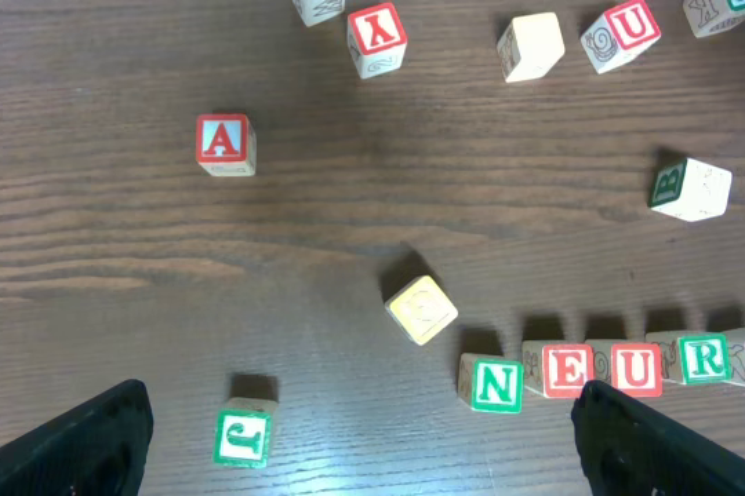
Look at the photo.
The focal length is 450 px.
- Vertical TCP aim correction toward the green-lettered cube @ column 243, row 436 (wrist cam): down
- the green cube @ column 707, row 369 fingertip range: 26 cm
- the green-lettered cube @ column 243, row 436 horizontal side vs hand: left
- the yellow-faced cube @ column 421, row 309 along-axis offset from the gripper tips: 15 cm
- axial distance tip to the green-lettered cube @ column 243, row 436: 11 cm
